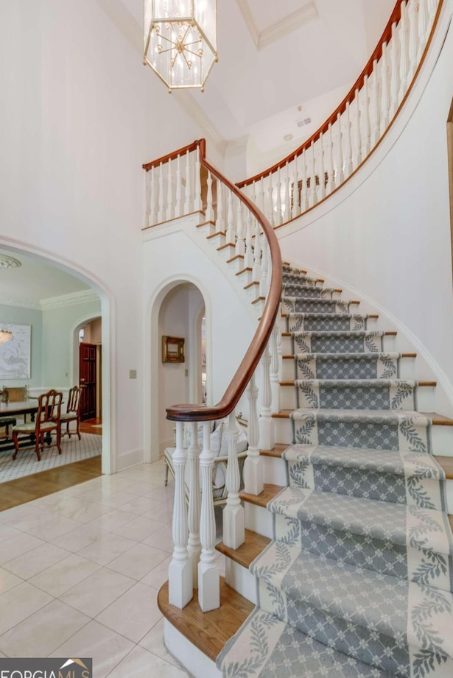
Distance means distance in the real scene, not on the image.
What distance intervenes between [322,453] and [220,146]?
21.8 ft

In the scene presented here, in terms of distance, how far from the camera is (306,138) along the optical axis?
649cm

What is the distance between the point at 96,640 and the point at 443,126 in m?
3.21

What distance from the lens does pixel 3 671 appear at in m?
1.29

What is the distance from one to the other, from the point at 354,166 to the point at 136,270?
2891mm

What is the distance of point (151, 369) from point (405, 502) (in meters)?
3.28

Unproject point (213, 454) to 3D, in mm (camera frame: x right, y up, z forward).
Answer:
(-54, -493, 1323)

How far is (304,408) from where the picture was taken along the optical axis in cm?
203

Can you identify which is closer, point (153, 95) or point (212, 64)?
point (212, 64)

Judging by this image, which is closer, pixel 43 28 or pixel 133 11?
pixel 43 28

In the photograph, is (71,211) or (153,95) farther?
(153,95)

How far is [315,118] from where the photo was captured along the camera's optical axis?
5983 millimetres

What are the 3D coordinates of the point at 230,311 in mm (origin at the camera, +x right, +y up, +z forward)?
(39, 315, 3499)

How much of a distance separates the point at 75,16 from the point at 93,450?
18.3 ft

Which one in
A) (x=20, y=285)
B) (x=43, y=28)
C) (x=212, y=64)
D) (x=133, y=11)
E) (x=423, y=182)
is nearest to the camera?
(x=423, y=182)

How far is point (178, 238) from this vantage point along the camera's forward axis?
402cm

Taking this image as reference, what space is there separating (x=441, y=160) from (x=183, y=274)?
109 inches

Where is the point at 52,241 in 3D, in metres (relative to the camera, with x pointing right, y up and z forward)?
(-1.77, 1.00, 3.15)

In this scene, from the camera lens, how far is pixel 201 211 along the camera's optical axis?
3.91m

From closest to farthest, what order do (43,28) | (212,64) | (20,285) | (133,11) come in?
(212,64), (43,28), (133,11), (20,285)

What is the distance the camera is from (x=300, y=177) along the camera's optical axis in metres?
4.64

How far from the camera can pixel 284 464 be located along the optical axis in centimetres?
167

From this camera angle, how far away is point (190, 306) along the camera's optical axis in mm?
5198
